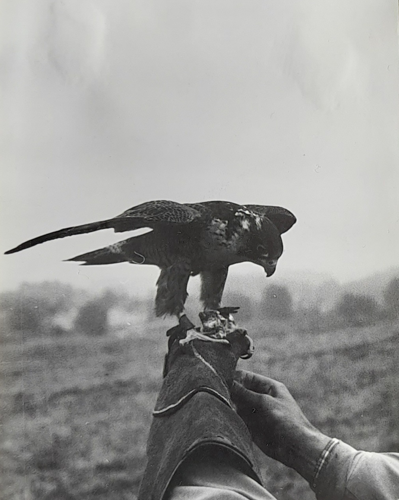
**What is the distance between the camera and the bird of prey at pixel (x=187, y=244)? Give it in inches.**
~50.0 inches.

